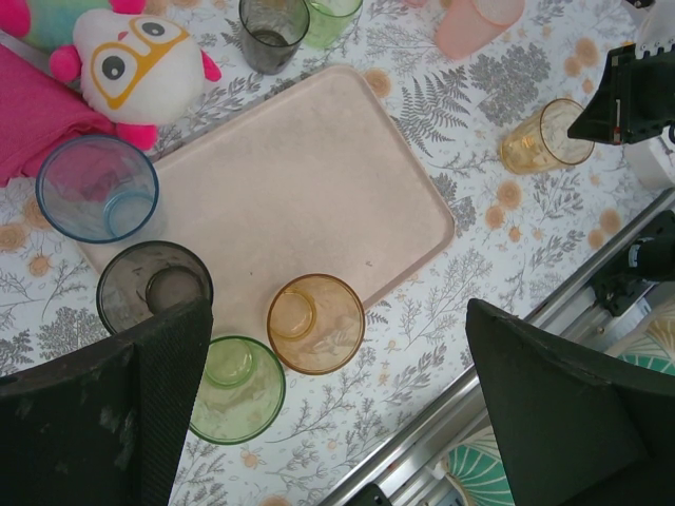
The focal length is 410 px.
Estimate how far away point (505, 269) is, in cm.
56.0
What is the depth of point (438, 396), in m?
0.518
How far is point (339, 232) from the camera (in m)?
0.498
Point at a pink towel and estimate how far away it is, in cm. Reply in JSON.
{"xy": [43, 115], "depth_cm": 36.7}
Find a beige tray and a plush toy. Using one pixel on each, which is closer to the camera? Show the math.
Beige tray: pixel (310, 183), depth: about 49.4 cm
Plush toy: pixel (141, 67), depth: about 37.9 cm
Compare the depths: 37.9 < 49.4
Closer to the camera: plush toy
